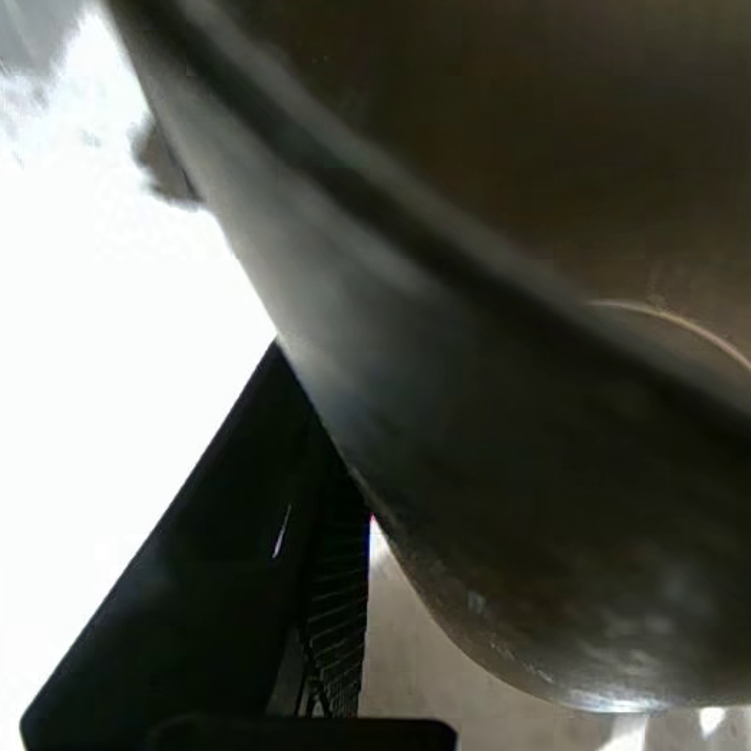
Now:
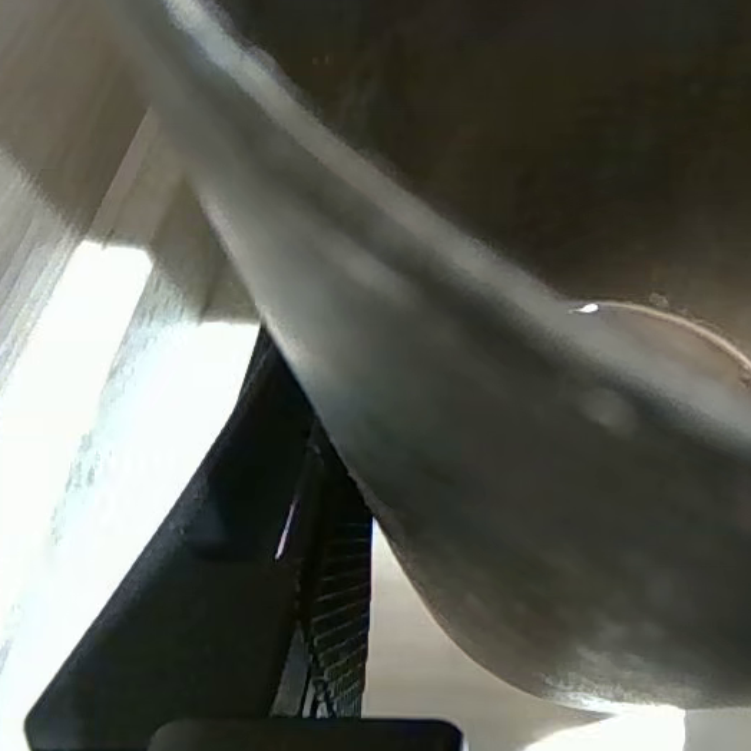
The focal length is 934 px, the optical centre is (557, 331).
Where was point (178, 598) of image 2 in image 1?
on the gripper
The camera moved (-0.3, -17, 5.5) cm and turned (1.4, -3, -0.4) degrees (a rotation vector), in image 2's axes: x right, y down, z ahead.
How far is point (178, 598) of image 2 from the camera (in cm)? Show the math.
In image 1: it moves with the camera, so can't triangulate
Depth ~ 7.3 cm
